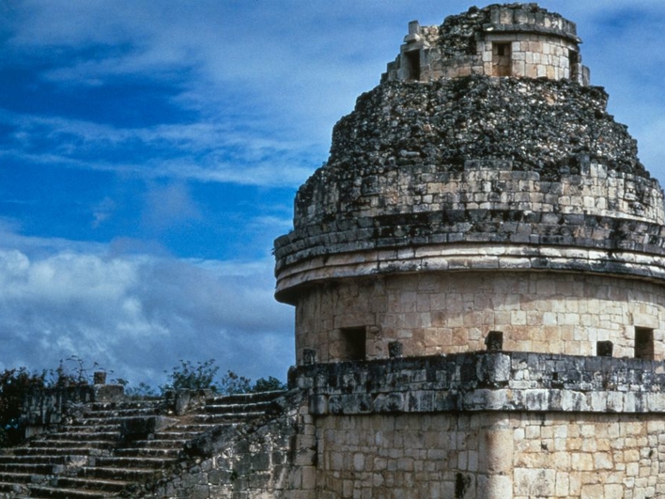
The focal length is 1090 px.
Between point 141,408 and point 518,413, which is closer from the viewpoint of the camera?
point 518,413

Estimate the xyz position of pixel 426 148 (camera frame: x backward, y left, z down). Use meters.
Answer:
(-20.27, -1.76, -1.88)

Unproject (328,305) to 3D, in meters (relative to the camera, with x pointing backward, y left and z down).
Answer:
(-20.64, 0.08, 1.07)

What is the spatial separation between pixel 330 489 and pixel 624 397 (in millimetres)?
5020

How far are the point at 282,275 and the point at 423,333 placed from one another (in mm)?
4090

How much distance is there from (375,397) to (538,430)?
9.02 ft

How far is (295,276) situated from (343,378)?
397cm

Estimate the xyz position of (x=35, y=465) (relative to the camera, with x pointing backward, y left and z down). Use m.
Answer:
(-21.15, 5.81, 4.22)

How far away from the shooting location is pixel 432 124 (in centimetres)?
2072

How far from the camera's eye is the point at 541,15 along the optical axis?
21.7 m

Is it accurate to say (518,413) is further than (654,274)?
No

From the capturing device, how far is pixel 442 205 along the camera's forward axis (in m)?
19.5

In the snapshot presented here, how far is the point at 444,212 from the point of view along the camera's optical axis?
19.3 m

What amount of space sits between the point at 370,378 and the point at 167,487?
3.62m

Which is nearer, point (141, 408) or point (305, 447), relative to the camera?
point (305, 447)

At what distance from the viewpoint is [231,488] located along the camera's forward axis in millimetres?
17346

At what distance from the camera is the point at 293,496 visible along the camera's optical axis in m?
18.1

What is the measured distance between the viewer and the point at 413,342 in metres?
19.2

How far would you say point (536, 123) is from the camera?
20.6 meters

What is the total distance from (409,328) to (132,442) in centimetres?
553

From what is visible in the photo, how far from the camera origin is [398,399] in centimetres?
1695
